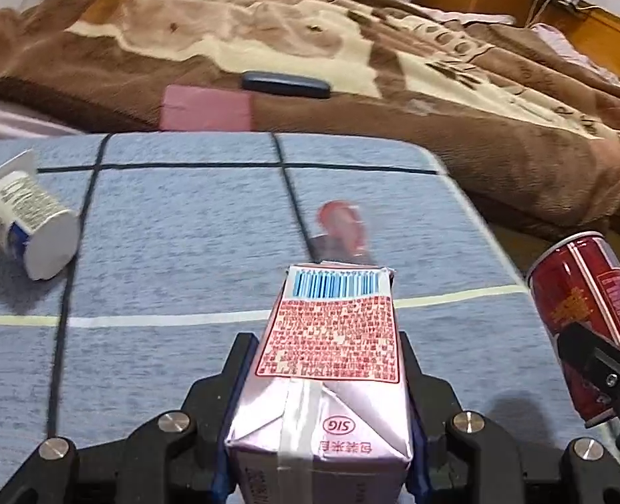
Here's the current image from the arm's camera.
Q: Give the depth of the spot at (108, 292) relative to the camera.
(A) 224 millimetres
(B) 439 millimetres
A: (A) 224 millimetres
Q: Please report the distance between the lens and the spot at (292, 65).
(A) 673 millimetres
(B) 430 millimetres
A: (A) 673 millimetres
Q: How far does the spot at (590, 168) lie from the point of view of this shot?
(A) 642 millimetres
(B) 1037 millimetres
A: (A) 642 millimetres
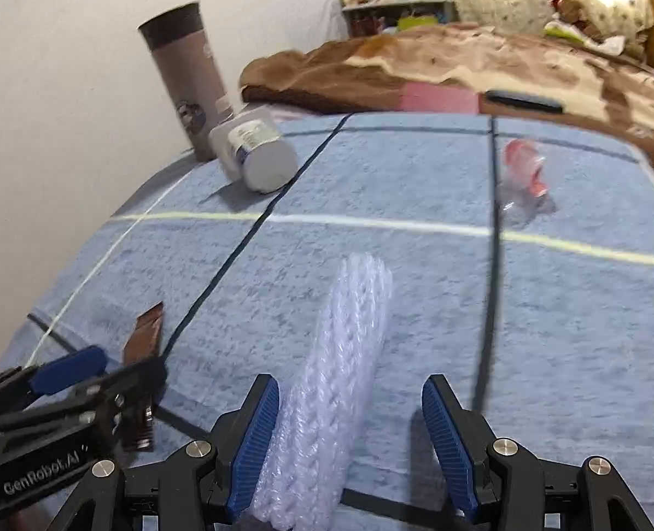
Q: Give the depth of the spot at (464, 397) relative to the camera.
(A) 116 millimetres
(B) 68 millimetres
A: (A) 116 millimetres
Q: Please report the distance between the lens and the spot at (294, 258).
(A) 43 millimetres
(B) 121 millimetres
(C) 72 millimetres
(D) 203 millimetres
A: (D) 203 millimetres
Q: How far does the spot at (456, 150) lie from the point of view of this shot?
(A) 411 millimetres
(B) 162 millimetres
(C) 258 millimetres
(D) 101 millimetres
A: (C) 258 millimetres
